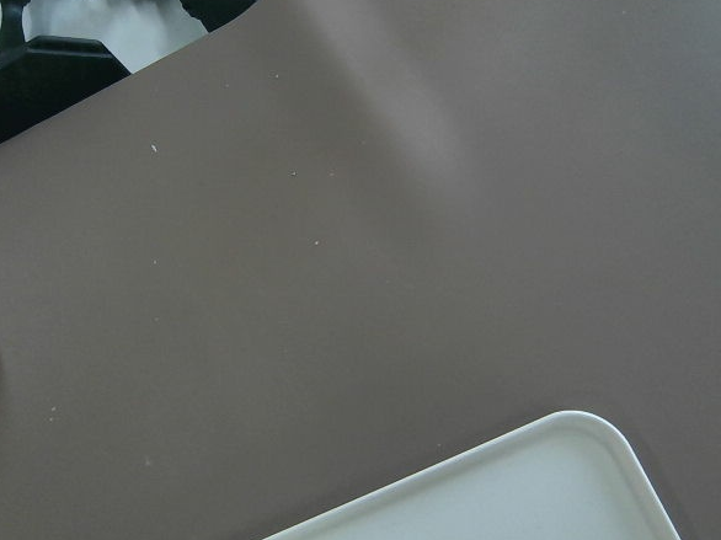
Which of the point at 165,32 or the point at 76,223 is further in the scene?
the point at 165,32

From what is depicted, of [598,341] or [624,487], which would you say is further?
[598,341]

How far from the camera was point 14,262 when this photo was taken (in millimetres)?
450

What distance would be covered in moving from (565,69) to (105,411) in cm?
41.0

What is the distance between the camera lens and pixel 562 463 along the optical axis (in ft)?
1.121

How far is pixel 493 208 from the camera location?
39.5 cm

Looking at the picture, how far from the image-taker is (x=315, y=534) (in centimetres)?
35.7

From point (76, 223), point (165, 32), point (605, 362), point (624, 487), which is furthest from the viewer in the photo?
point (165, 32)

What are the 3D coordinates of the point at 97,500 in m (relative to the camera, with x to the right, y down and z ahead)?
(-0.178, 0.156, 0.390)

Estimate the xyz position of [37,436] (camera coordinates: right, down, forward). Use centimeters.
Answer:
(-23.0, 11.8, 41.0)

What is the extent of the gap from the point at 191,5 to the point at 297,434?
1.322 feet

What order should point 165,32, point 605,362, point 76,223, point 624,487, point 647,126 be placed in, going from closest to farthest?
point 624,487 → point 605,362 → point 647,126 → point 76,223 → point 165,32

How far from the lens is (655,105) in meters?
0.395

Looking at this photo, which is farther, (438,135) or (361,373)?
(438,135)

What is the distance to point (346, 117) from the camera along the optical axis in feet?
1.419

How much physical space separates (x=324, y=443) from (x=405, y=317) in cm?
9.8

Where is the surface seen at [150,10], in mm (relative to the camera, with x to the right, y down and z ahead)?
(-216, -267, 590)

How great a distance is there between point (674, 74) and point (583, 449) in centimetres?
26.6

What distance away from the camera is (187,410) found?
1.296ft

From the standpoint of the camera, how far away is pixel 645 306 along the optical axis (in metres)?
0.362

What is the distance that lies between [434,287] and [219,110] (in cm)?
22.2

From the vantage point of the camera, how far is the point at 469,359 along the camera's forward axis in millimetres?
371

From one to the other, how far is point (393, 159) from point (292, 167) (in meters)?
0.076
